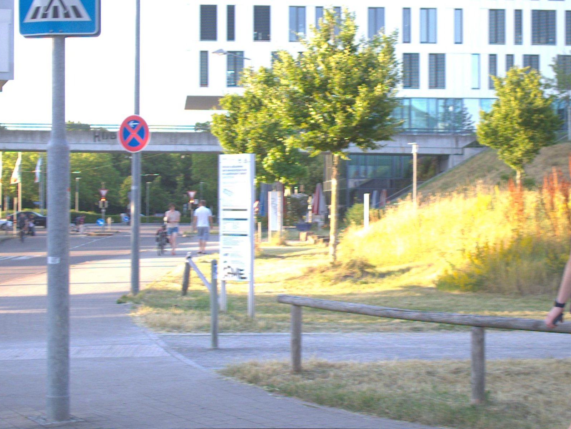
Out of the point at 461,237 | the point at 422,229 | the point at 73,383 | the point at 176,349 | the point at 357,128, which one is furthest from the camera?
the point at 422,229

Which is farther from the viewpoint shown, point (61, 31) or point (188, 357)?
point (188, 357)

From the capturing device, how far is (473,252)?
20845 millimetres

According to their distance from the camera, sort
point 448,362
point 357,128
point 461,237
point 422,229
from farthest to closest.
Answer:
point 422,229, point 461,237, point 357,128, point 448,362

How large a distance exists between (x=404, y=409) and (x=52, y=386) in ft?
10.8

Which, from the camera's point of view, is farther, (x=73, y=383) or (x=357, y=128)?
(x=357, y=128)

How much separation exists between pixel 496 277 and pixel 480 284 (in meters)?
0.28

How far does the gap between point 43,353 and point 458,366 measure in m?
4.50

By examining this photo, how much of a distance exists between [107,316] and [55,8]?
876cm

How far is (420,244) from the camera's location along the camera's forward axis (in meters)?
26.7

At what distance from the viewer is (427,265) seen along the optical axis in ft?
85.1

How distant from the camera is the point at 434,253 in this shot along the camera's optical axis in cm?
2644

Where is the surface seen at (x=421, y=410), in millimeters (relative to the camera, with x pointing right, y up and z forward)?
(998, -1427, 8997)

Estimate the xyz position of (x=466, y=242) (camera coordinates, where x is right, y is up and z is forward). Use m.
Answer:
(3.78, -0.58, 25.52)

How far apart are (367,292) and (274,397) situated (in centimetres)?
1218

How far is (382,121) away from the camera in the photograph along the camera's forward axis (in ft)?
77.9

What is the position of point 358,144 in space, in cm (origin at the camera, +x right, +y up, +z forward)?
(142, 136, 2392)

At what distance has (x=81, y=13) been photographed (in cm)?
857

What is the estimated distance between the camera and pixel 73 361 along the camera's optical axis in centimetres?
1242

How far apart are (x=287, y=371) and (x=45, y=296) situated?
454 inches

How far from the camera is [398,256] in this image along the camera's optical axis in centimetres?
2765

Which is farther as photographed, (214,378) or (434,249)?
(434,249)

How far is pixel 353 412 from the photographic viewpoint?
30.0 feet
